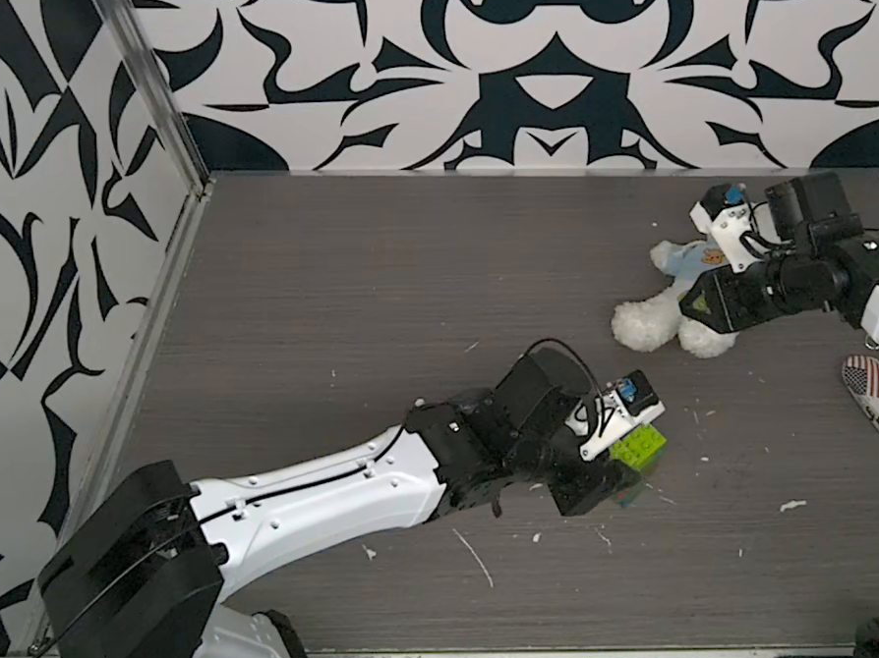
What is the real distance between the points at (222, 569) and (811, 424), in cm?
76.4
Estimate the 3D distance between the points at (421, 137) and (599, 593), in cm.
73.3
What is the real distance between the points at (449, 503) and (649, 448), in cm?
29.1
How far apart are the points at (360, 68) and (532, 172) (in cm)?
33.6
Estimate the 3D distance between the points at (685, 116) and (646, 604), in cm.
72.3
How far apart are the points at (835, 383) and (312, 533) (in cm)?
74.7
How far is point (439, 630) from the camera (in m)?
0.803
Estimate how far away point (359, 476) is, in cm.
52.5
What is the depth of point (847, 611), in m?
0.818
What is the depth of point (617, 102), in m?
1.170
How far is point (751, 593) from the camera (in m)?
0.831
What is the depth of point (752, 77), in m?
1.142
